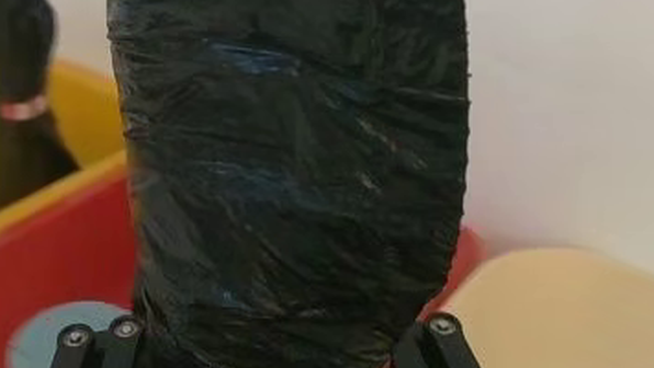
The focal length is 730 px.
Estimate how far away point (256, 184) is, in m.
0.093
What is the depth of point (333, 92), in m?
0.087
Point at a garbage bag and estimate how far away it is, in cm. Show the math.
Location: (289, 28)
Edge pixels: (125, 123), (467, 120)
Size in pixels = sqrt((467 - 125)^2 + (123 - 120)^2) = 342 px
Real size: about 4.3 cm
Distance from the camera = focal length * real size / size in pixels = 730 * 4.3 / 342 = 9.2 cm
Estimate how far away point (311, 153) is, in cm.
9.0
